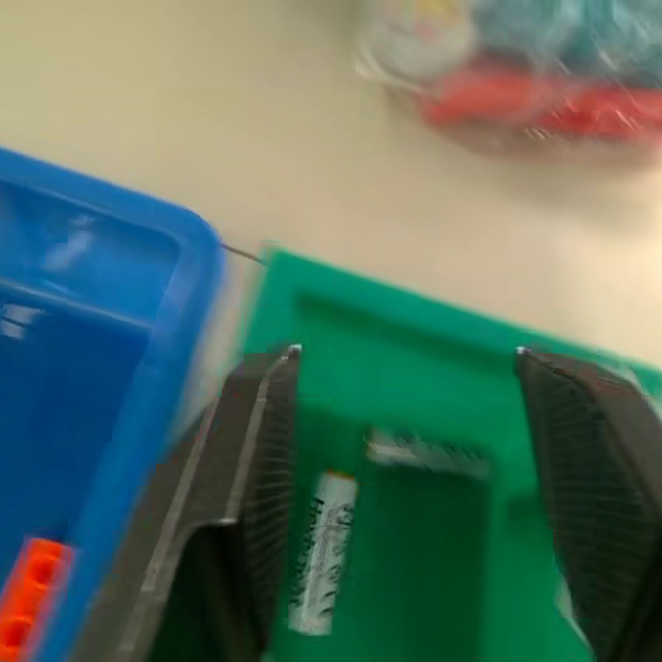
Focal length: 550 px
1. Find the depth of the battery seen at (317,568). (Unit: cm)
17.8 cm.
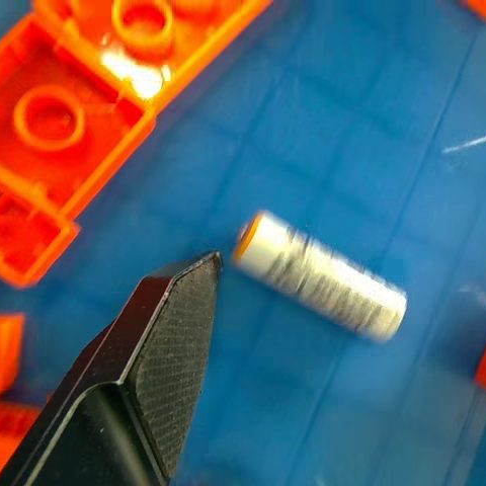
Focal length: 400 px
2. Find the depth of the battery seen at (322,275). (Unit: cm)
10.5 cm.
